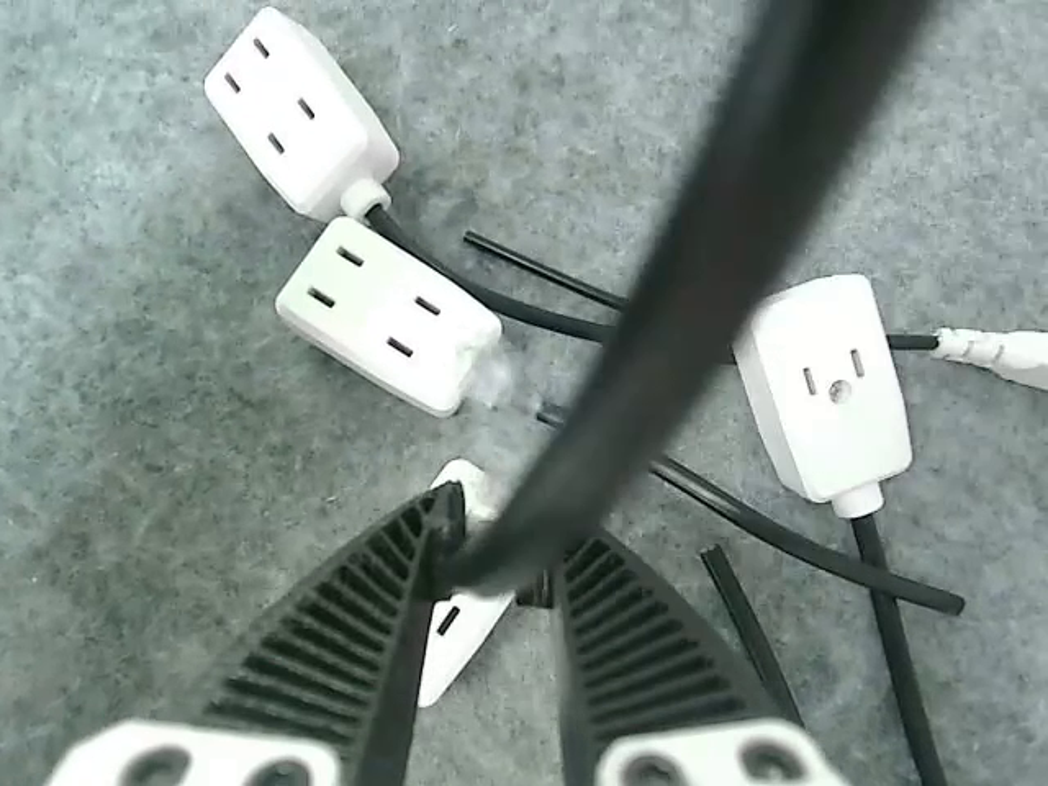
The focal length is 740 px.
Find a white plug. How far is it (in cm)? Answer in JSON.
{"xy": [813, 356], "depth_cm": 17.2}
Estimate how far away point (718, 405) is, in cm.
19.5
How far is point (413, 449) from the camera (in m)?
0.189
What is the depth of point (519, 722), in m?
0.174
